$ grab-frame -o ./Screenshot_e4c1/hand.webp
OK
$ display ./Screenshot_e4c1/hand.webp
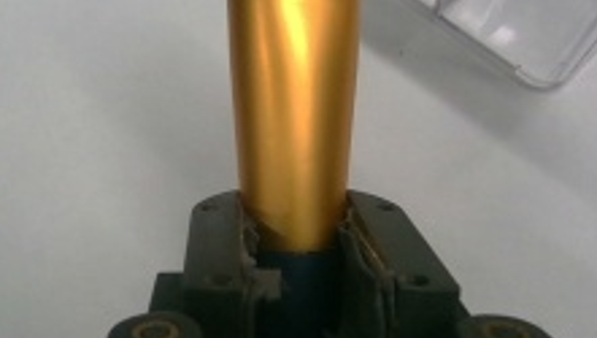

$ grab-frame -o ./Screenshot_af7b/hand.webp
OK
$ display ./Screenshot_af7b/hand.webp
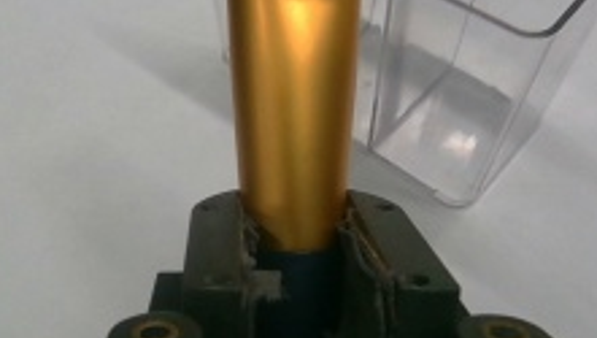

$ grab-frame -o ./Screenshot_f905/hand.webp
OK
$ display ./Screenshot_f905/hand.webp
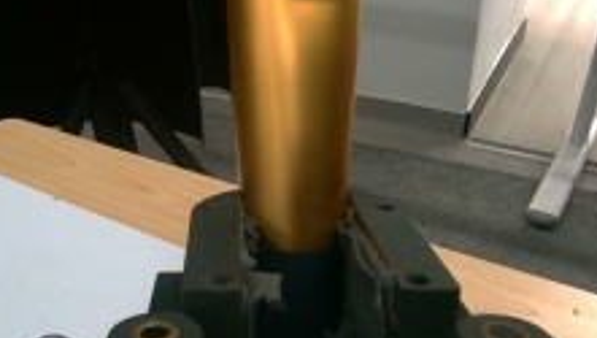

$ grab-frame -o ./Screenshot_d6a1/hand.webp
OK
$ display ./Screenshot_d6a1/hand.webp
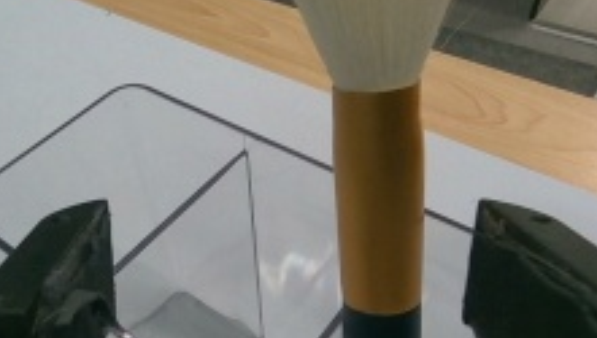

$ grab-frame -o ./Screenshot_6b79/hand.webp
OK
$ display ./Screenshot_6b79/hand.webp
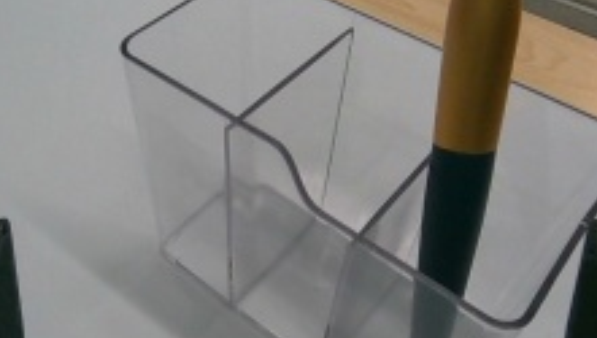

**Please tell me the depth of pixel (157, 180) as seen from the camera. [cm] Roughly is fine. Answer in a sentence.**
In camera coordinates, pixel (157, 180) has a depth of 20 cm.

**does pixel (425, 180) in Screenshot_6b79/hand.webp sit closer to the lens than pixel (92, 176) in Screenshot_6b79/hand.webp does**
yes

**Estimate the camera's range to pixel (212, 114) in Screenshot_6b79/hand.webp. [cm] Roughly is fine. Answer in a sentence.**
Along the camera's viewing axis, pixel (212, 114) in Screenshot_6b79/hand.webp is 15 cm out.

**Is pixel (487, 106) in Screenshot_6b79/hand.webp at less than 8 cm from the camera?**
no

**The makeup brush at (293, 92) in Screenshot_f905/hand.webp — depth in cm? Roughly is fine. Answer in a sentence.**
The makeup brush at (293, 92) in Screenshot_f905/hand.webp is at a depth of 8 cm.

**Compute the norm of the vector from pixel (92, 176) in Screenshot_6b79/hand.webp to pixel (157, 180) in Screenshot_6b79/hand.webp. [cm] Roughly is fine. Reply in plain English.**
Straight-line distance, pixel (92, 176) in Screenshot_6b79/hand.webp to pixel (157, 180) in Screenshot_6b79/hand.webp: 8 cm.

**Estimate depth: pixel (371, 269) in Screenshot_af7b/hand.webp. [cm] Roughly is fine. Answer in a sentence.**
From where the picture was taken, pixel (371, 269) in Screenshot_af7b/hand.webp is about 8 cm away.

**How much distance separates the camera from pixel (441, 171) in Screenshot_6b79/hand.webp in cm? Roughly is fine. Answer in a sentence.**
Measured from the camera, pixel (441, 171) in Screenshot_6b79/hand.webp is 16 cm away.

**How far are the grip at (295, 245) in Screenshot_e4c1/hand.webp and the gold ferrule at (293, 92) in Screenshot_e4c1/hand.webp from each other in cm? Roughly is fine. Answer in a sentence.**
In the real scene, the grip at (295, 245) in Screenshot_e4c1/hand.webp and the gold ferrule at (293, 92) in Screenshot_e4c1/hand.webp are separated by 2 cm, point to point.

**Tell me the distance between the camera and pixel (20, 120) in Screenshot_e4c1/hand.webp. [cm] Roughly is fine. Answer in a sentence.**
Along the camera's viewing axis, pixel (20, 120) in Screenshot_e4c1/hand.webp is 18 cm out.

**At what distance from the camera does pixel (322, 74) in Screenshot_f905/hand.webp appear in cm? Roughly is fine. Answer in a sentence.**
Relative to the camera, pixel (322, 74) in Screenshot_f905/hand.webp sits at a depth of 8 cm.

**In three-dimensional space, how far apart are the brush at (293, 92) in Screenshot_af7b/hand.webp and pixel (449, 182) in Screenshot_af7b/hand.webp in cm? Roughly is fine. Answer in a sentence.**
The brush at (293, 92) in Screenshot_af7b/hand.webp and pixel (449, 182) in Screenshot_af7b/hand.webp sit about 14 cm from each other.

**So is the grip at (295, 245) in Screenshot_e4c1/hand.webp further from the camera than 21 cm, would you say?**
no

